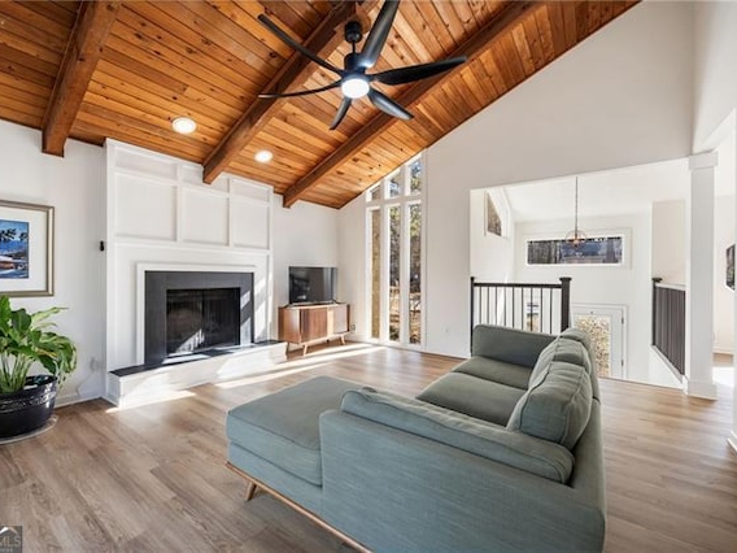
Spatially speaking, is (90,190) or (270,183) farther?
(270,183)

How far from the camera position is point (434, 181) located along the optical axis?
17.5ft

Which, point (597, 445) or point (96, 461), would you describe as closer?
point (597, 445)

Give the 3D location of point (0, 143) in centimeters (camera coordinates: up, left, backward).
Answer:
(115, 318, -281)

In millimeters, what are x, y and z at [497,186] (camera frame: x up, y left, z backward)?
(1252, -1775, -4776)

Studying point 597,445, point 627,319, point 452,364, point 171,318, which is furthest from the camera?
point 627,319

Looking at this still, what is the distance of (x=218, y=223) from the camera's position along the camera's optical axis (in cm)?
437

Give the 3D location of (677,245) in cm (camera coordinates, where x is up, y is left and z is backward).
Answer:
(50, -504, -575)

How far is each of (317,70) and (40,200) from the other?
2.87 m

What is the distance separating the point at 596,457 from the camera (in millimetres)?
1168

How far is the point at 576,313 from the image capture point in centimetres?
702

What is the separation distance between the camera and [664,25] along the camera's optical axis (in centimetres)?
374

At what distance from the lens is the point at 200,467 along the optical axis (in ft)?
7.06

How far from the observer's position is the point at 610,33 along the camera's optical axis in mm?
4011

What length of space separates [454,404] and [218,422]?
1.98 meters

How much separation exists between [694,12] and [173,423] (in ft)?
20.7

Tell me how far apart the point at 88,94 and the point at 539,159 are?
192 inches

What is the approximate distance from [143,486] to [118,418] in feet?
4.06

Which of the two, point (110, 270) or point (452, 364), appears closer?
point (110, 270)

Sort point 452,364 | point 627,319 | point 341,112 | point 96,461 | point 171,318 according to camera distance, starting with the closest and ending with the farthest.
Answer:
point 96,461, point 341,112, point 171,318, point 452,364, point 627,319

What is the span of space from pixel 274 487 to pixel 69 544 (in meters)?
0.95

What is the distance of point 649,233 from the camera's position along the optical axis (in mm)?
6268

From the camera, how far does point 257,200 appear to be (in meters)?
4.86
